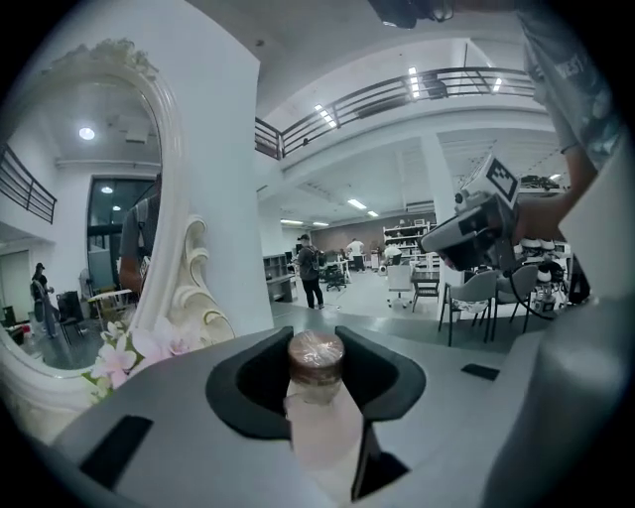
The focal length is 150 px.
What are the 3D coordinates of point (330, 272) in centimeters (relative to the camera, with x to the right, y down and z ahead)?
(54.7, 61.6, 501.7)

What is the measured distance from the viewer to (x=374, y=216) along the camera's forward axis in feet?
16.728

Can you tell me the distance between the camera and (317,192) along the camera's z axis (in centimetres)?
347.5

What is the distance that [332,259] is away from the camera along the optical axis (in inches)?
205.78

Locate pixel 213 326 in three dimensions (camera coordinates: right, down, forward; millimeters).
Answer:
(-195, 141, 242)

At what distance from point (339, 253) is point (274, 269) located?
244.7cm

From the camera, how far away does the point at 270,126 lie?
242.3 cm

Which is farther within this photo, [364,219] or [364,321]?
[364,219]

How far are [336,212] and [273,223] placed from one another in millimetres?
2155

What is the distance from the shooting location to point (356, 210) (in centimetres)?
481.1

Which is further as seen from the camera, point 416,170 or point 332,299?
point 332,299

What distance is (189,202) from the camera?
22.3 cm

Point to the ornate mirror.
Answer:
(99,198)

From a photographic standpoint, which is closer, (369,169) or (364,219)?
(369,169)

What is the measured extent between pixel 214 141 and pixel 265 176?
2356 millimetres

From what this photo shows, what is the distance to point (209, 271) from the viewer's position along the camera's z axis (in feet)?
0.914

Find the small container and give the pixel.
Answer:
(316, 398)

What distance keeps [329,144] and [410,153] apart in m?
1.393

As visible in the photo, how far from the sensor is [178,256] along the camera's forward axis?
19.7 centimetres
